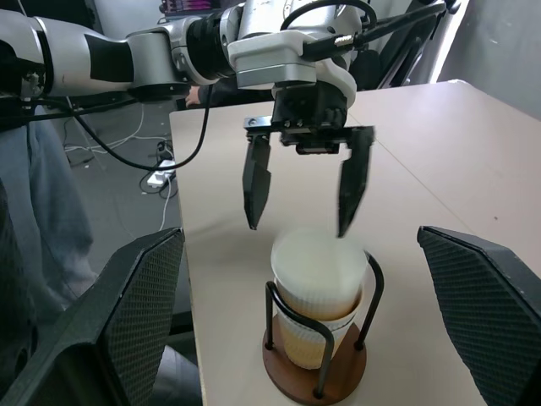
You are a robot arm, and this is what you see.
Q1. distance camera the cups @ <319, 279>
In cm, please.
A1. 22.3 cm from the camera.

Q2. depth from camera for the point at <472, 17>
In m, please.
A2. Depth: 1.012 m.

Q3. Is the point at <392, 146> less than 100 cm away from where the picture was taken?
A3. yes

